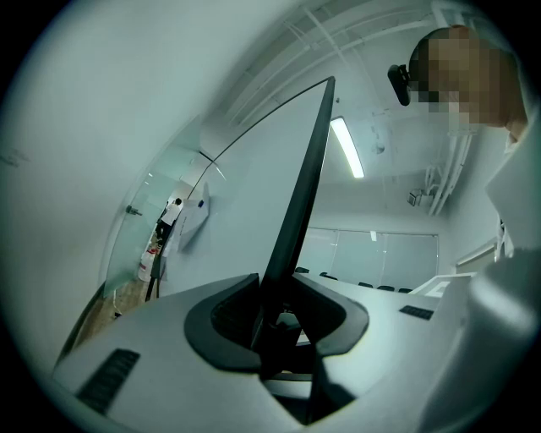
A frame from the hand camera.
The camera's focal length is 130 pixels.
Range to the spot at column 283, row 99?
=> around 169.0 cm
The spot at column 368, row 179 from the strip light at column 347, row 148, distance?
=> around 141.9 cm
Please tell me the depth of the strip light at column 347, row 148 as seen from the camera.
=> around 151.7 cm
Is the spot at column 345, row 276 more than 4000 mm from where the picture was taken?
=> nope
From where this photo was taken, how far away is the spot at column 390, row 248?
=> around 208.0 cm
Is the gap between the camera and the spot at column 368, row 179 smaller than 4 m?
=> yep
